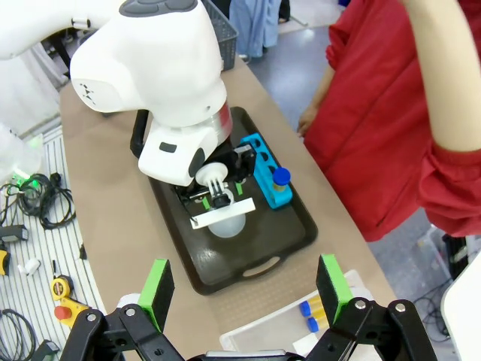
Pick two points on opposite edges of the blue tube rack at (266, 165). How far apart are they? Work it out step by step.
Actual size: about 17.4 cm
Edge pixels: (248, 136), (284, 204)
Apparent size = sqrt((284 - 248)^2 + (204 - 136)^2) = 77 px
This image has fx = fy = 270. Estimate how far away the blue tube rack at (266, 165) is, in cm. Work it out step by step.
Distance = focal length * actual size / apparent size = 270 * 17.4 / 77 = 61.0 cm
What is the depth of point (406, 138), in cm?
42.1
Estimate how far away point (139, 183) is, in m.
0.631
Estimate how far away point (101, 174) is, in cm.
64.0
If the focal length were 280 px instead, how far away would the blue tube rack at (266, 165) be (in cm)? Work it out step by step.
Distance = focal length * actual size / apparent size = 280 * 17.4 / 77 = 63.3 cm
